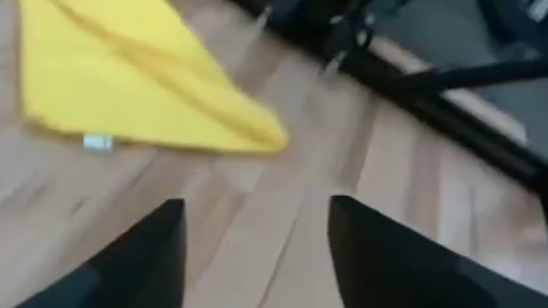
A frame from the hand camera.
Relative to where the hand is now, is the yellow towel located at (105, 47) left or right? Left.
